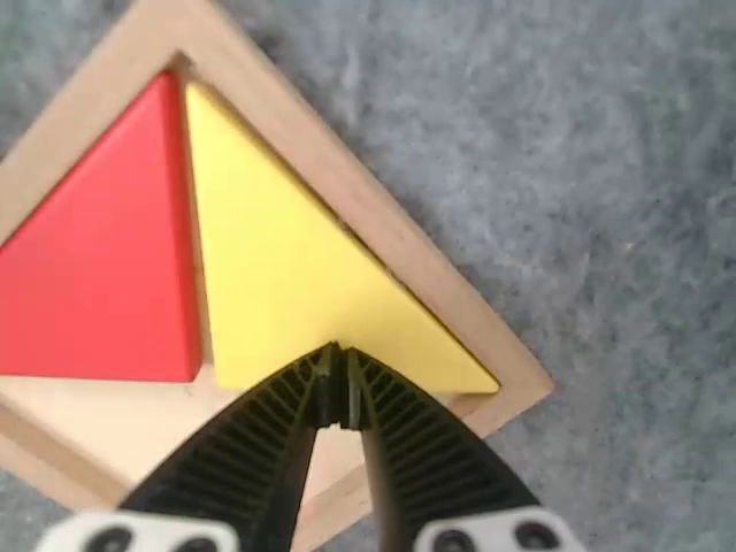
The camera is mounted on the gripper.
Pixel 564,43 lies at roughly 10.3 centimetres from the camera.
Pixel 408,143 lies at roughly 11.1 centimetres from the camera.
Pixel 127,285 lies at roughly 11.3 centimetres from the camera.
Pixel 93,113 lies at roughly 10.1 centimetres from the camera.
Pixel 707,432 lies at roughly 14.4 centimetres from the camera.
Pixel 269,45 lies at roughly 10.3 centimetres from the camera.
